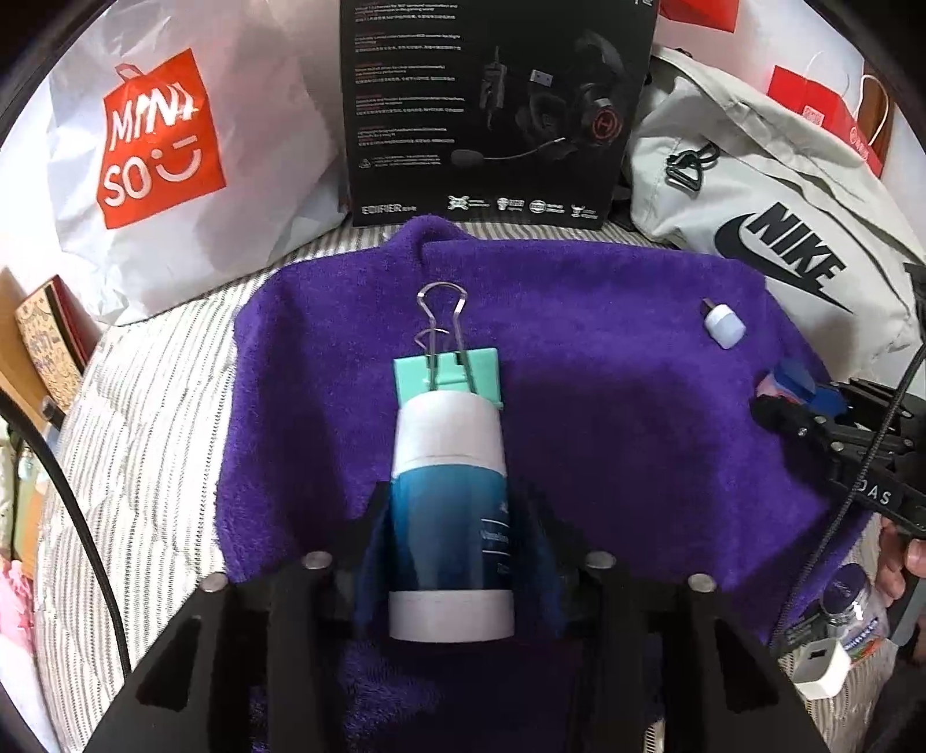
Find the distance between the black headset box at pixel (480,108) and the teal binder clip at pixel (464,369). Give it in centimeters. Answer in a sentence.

From the black headset box at pixel (480,108) to the teal binder clip at pixel (464,369) it is 18.3 cm.

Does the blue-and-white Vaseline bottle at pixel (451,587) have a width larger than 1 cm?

yep

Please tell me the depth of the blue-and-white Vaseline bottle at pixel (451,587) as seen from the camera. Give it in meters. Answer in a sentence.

The blue-and-white Vaseline bottle at pixel (451,587) appears at a camera distance of 0.079 m.

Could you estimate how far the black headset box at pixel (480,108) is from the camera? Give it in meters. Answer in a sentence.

The estimated depth of the black headset box at pixel (480,108) from the camera is 0.174 m.

